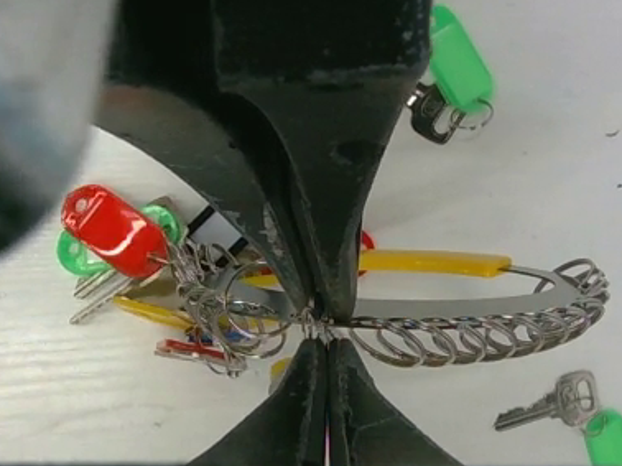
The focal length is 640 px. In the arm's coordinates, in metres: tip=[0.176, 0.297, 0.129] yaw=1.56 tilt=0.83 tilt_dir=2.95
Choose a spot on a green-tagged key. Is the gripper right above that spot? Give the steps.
Green-tagged key: at (459, 71)
Going straight down, the gripper lands at: (274, 296)
Error right in the image ≈ 0.077 m
Error up in the image ≈ 0.094 m
Image right, in the arm's axes = (cos(yaw), sin(yaw)) = (cos(1.56), sin(1.56)) = (0.011, 1.000)
Image up, in the arm's axes = (-sin(yaw), cos(yaw)) = (-1.000, 0.011)
Move = error right × image right + error up × image up = 0.077 × (0.011, 1.000) + 0.094 × (-1.000, 0.011) = (-0.093, 0.078) m
New position = tip + move = (0.176, 0.297) + (-0.093, 0.078) = (0.083, 0.375) m
Length of the move = √((-0.093)² + 0.078²) = 0.121 m
Lined up (within 0.02 m)? 0.121 ≥ 0.02, so no
